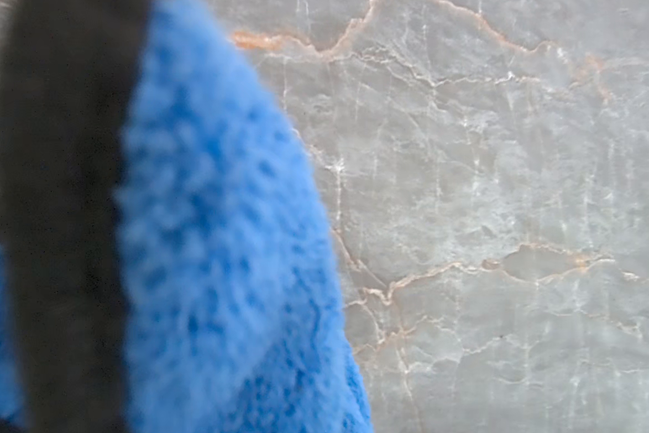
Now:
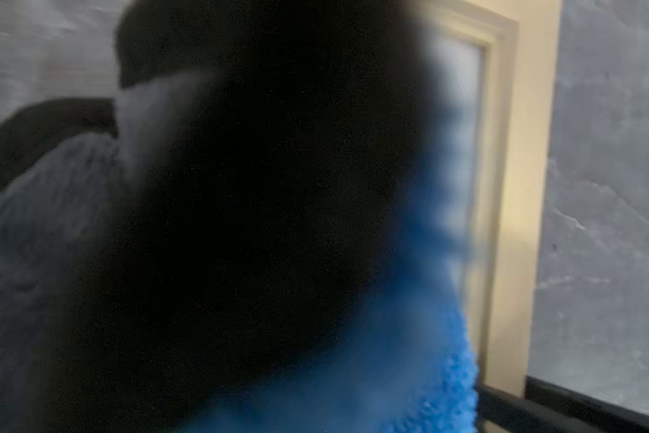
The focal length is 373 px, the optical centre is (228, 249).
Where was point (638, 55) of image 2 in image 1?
[535, 304]
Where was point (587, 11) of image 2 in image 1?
[472, 277]
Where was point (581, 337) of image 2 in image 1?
out of view
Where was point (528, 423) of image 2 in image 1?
moved
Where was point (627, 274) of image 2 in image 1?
out of view
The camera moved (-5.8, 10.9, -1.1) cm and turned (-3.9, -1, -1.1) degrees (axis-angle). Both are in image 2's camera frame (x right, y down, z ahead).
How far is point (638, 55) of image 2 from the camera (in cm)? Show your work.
Same point in image 1: (535, 304)
Lens distortion: small, but non-square pixels can throw off triangulation
Depth ≈ 18.9 cm
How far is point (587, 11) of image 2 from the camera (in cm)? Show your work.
Same point in image 1: (472, 277)
Lens distortion: small, but non-square pixels can throw off triangulation
Depth ≈ 17.7 cm
